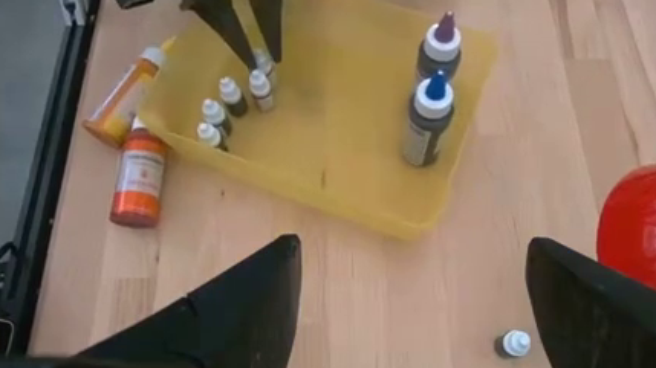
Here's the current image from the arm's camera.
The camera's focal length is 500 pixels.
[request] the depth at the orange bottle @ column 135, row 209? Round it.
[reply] About 15in
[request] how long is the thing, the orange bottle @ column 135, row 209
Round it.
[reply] About 3in
